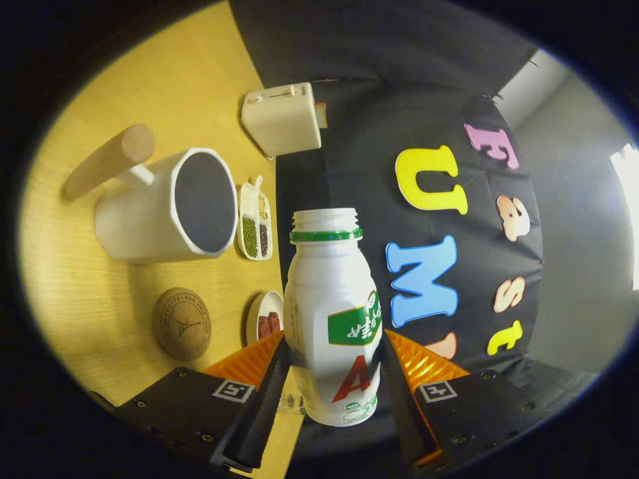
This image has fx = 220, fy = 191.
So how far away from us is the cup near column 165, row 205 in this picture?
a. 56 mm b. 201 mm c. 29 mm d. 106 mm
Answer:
d
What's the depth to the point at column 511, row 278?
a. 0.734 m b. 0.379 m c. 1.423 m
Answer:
a
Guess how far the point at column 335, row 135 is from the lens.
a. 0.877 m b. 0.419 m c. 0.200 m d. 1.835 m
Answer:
a
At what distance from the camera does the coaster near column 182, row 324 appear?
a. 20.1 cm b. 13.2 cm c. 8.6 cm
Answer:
a
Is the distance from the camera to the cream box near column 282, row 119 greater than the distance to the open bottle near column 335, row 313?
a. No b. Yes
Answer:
b
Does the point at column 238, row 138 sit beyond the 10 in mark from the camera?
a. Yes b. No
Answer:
a
